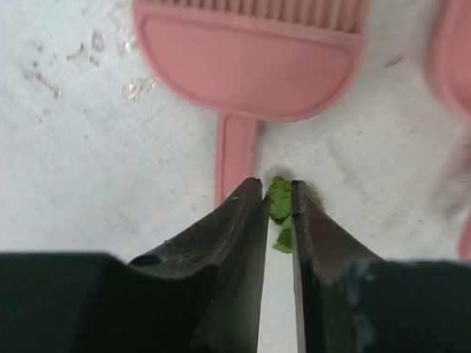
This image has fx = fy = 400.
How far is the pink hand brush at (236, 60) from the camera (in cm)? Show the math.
Physical size ≈ 12.1 cm
Edges: (147, 60), (360, 60)
Size in pixels = 360 - 147 = 213 px
Distance from the camera = focal length * physical size / size in pixels = 400 * 12.1 / 213 = 22.7 cm
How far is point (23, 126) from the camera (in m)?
0.23
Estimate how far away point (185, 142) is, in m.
0.24
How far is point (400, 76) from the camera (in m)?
0.24
